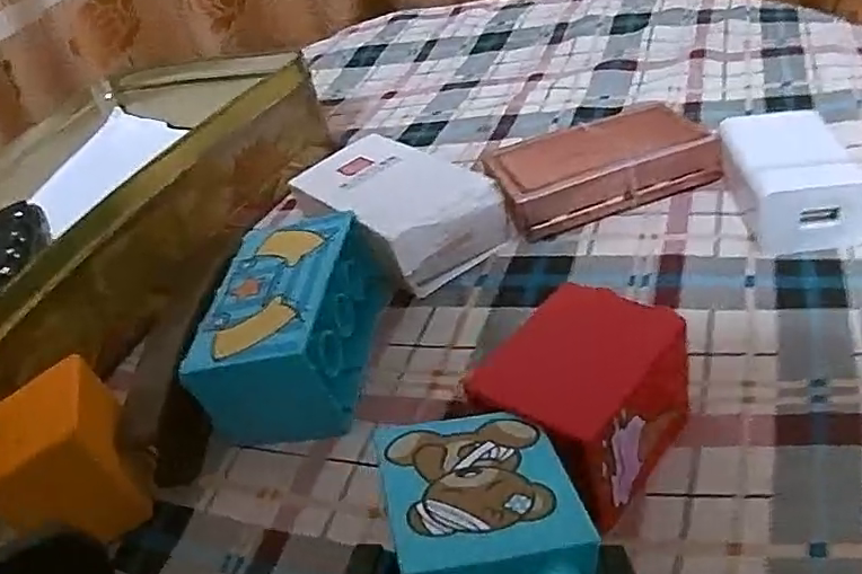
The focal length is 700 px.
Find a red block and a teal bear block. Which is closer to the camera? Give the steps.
Red block: at (598, 364), depth ≈ 13.3 cm
Teal bear block: at (498, 547), depth ≈ 10.1 cm
Compare the depths: 10.1 < 13.3
Closer: teal bear block
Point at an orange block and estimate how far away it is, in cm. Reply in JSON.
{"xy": [46, 466], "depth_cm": 15.1}
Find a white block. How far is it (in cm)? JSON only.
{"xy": [799, 186], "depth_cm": 17.6}
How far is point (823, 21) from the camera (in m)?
0.285
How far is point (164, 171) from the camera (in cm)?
23.0
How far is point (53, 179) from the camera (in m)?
0.354
